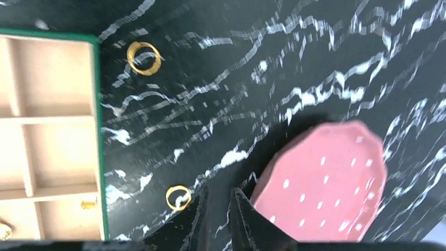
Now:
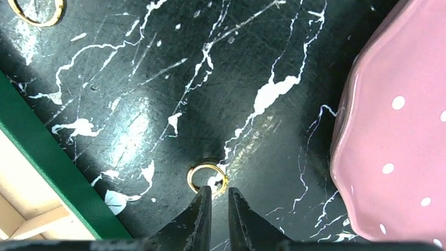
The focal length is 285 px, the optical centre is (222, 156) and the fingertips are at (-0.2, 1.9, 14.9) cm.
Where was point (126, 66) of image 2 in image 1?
[168, 111]
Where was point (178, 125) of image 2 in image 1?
[178, 157]
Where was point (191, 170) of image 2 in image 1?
[171, 188]
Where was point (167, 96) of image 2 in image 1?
[181, 137]
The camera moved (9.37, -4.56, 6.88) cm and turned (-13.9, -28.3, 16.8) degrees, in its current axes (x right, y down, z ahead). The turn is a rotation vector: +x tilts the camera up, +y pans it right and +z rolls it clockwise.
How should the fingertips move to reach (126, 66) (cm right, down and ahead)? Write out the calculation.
Same point in image 1: (168, 111)
Lens distortion: small
With the camera's turn undone = (168, 111) rotated by (13.9, 28.3, -16.8) degrees = (289, 32)
Shift in x = 289 - 126 = 163 px
Pixels from centre = 289 - 222 = 67 px
Depth = (focal length · move right - pixels from centre · move ahead) / shift = (285 · 9.37 - 67 · 6.88) / 163 = (2670.45 - 460.96) / 163 = 2209.49 / 163 = 13.6 cm
Right of the camera = (x - centre x) · depth / focal length = (126 - 222) · 13.6 / 285 = -4.6 cm
Down from the camera = (y - centre y) · depth / focal length = (66 - 156) · 13.6 / 285 = -4.3 cm
From the fingertips = (right, down, depth) - fingertips = (-4.6, -4.3, 13.6) - (-0.2, 1.9, 14.9) = (-4.4, -6.2, -1.3) cm
Between the fingers? no
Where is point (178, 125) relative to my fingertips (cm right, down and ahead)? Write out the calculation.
Same point in image 1: (178, 157)
Lens distortion: small
With the camera's turn undone = (178, 157) rotated by (13.9, 28.3, -16.8) degrees = (314, 76)
Shift in x = 314 - 178 = 136 px
Pixels from centre = 314 - 222 = 92 px
Depth = (focal length · move right - pixels from centre · move ahead) / shift = (285 · 9.37 - 92 · 6.88) / 136 = (2670.45 - 632.96) / 136 = 2037.49 / 136 = 15.0 cm
Right of the camera = (x - centre x) · depth / focal length = (178 - 222) · 15.0 / 285 = -2.3 cm
Down from the camera = (y - centre y) · depth / focal length = (125 - 156) · 15.0 / 285 = -1.6 cm
From the fingertips = (right, down, depth) - fingertips = (-2.3, -1.6, 15.0) - (-0.2, 1.9, 14.9) = (-2.1, -3.5, 0.1) cm
Between the fingers? no
